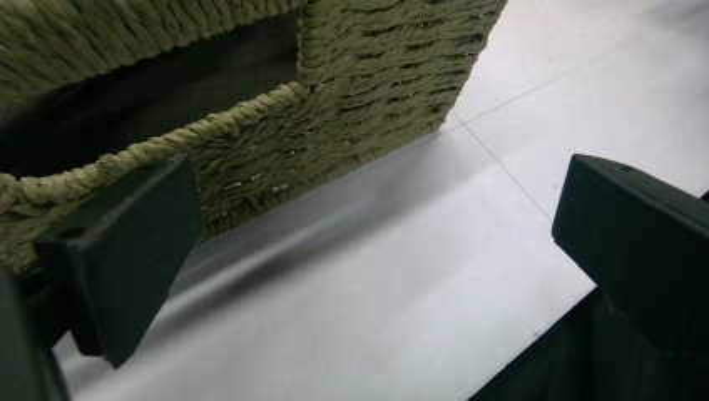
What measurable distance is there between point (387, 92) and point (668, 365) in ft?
0.561

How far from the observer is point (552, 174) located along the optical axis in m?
0.203

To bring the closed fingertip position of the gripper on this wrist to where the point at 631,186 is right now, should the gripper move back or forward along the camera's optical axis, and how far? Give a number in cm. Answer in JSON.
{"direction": "back", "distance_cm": 3.9}

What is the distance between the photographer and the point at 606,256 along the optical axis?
0.075 metres

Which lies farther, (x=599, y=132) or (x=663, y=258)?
(x=599, y=132)

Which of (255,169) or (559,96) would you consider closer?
(255,169)

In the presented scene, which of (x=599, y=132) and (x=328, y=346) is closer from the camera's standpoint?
(x=328, y=346)

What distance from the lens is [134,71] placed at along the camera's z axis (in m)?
0.139

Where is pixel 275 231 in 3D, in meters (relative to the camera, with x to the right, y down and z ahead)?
(-0.036, 0.014, 0.162)

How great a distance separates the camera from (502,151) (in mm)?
206

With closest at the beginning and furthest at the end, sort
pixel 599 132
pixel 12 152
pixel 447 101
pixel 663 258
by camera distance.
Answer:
pixel 663 258, pixel 12 152, pixel 447 101, pixel 599 132

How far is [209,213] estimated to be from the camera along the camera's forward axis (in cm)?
14.4

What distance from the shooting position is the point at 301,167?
0.527ft

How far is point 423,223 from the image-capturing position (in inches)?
6.91

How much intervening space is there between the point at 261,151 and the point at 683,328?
12.4cm

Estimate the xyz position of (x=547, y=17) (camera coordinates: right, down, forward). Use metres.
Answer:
(0.148, -0.141, 0.277)

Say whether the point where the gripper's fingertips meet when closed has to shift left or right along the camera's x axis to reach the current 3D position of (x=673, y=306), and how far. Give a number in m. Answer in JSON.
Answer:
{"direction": "right", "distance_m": 0.049}

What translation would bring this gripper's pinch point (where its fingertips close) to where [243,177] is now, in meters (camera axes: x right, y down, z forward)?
(-0.048, -0.004, 0.035)

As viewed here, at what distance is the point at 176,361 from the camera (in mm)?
132

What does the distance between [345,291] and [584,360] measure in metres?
0.107

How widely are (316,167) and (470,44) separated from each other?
8.4 centimetres

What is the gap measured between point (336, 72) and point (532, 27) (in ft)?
0.719

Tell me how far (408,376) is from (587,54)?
260 mm

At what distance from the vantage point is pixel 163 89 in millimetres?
151

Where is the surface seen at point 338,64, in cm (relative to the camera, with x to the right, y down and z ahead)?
(-0.5, -4.4, 11.8)

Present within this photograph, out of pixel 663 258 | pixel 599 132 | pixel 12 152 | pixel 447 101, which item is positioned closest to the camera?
pixel 663 258

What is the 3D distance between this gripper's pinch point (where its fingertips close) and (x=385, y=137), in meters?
0.075
